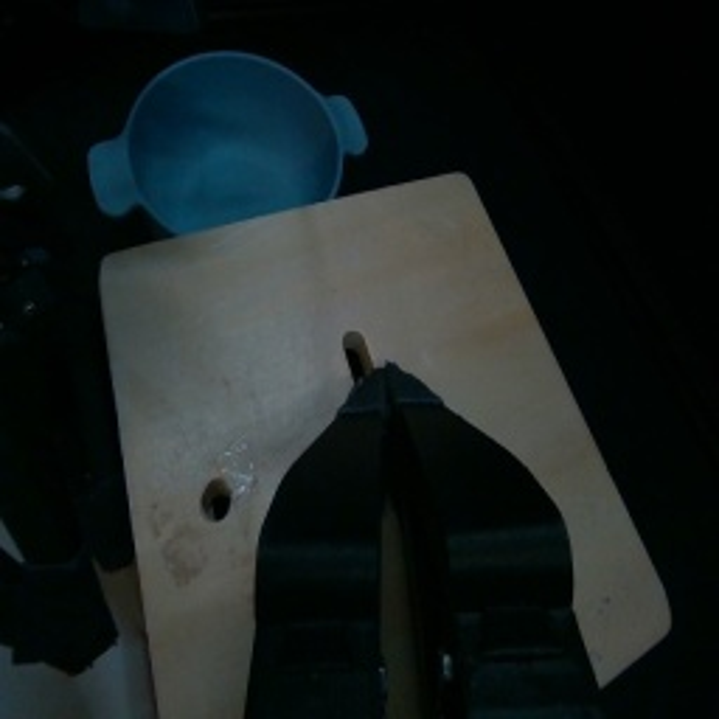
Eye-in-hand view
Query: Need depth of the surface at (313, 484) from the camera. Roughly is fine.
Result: Roughly 3in
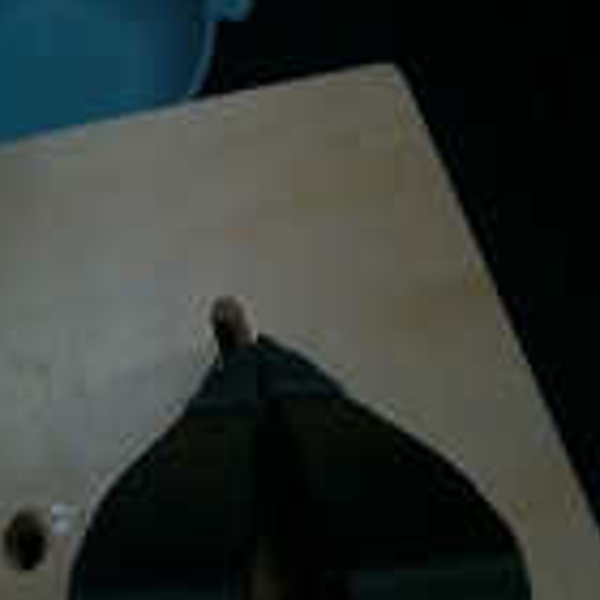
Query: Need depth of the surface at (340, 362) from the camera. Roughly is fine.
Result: Roughly 6in
